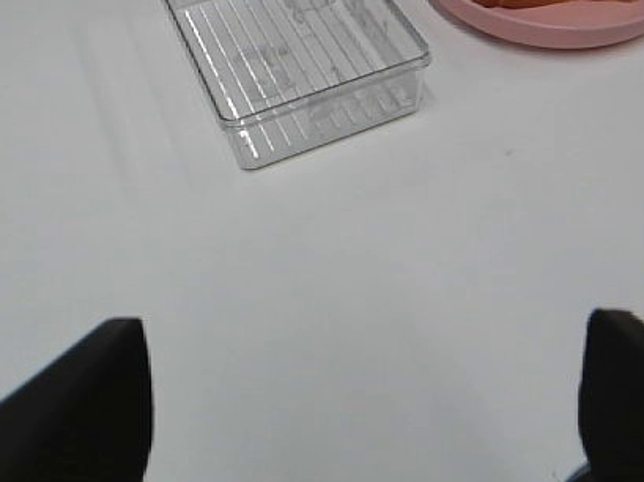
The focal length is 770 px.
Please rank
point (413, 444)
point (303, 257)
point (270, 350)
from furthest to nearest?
point (303, 257), point (270, 350), point (413, 444)

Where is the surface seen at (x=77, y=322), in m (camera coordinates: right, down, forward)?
(-0.127, 0.041, 0.421)

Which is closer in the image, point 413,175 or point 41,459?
point 41,459

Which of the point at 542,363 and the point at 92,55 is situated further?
the point at 92,55

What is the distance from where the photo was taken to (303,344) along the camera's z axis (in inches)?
15.87

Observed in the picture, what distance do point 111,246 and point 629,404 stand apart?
380mm

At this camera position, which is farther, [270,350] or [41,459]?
[270,350]

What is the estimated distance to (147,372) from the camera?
123 millimetres

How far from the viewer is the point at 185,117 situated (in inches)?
19.81

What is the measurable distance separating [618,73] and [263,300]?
278 millimetres

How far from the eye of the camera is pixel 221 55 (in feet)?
1.76

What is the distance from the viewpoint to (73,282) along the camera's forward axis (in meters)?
0.44

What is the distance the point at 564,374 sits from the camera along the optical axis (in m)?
0.38

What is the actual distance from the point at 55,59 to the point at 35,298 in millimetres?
196

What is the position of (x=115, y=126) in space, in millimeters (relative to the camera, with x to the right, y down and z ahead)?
(-132, -73, 502)

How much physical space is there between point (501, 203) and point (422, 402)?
0.13 metres

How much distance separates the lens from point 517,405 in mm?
375

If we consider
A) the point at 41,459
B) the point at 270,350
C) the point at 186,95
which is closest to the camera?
the point at 41,459

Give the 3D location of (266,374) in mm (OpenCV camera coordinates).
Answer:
(-27, 65, 395)

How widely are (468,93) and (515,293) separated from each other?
0.498 feet

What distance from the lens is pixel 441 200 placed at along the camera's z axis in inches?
17.67

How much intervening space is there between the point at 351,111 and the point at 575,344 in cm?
18.5

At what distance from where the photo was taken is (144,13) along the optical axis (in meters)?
0.57
